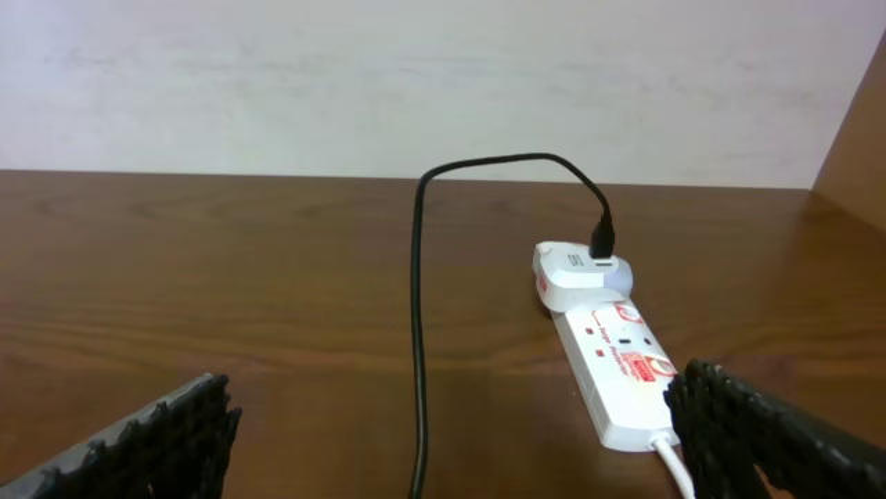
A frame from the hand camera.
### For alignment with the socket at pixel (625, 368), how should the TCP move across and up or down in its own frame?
Shift 12.2 centimetres to the right and 12.5 centimetres down.

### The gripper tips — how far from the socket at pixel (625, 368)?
24.1 centimetres away.

